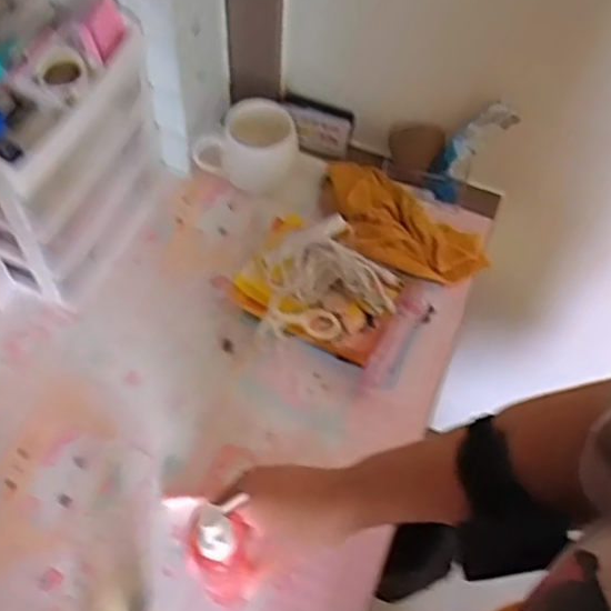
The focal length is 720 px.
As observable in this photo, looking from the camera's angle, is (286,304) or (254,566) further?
(286,304)

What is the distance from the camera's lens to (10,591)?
2.052 feet

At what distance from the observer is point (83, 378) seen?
729 mm

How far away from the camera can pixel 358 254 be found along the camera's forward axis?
2.557 ft

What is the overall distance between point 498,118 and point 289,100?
260mm

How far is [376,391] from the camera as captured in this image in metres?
0.731

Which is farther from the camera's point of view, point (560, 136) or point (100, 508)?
point (560, 136)

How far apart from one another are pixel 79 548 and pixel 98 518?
29 mm

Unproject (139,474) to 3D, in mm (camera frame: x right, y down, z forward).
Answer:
(-155, 158, 683)

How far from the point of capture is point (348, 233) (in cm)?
77.9

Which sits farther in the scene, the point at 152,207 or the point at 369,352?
the point at 152,207

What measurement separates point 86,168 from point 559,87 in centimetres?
55.1

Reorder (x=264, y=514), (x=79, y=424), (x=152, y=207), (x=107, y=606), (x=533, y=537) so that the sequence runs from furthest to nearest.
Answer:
(x=152, y=207) → (x=79, y=424) → (x=107, y=606) → (x=264, y=514) → (x=533, y=537)

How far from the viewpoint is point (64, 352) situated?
0.741 metres

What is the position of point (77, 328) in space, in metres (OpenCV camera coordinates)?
(-0.236, 0.023, 0.752)

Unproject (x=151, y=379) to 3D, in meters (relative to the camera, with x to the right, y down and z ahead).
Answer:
(-0.156, 0.074, 0.737)

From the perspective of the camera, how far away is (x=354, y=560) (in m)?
0.641

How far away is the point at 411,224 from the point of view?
80.4 cm

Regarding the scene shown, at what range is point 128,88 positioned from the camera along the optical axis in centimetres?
72.2

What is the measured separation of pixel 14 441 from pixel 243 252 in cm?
31.2

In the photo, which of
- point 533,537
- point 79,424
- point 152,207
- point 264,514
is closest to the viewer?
point 533,537

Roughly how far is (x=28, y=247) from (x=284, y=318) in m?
0.255

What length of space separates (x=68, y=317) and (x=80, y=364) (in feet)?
0.186
